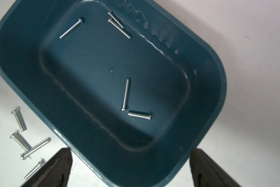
left/right + up/down from the gripper's centerline to the dark teal storage box at pixel column 19, row 63
In cm, please. Roughly is fine. Spell it out.
Answer:
left by fourteen centimetres; up by two centimetres
In the direction the gripper is pointing, how far off is the dark teal storage box at pixel column 19, row 63 in cm? Roughly is fine. Spell it out.
Answer:
eleven centimetres
